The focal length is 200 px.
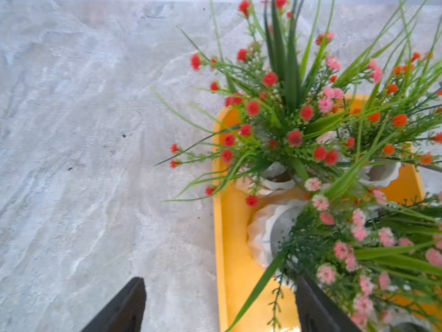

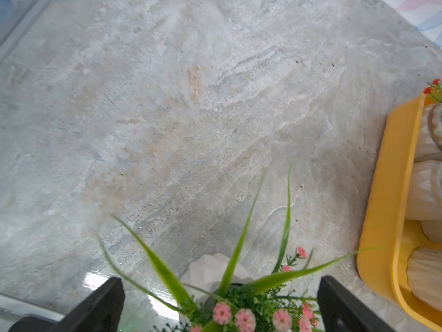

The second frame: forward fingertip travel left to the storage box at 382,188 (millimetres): 212
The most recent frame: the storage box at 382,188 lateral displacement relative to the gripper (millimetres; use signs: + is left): -255
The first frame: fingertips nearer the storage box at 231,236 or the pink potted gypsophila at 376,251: pink potted gypsophila
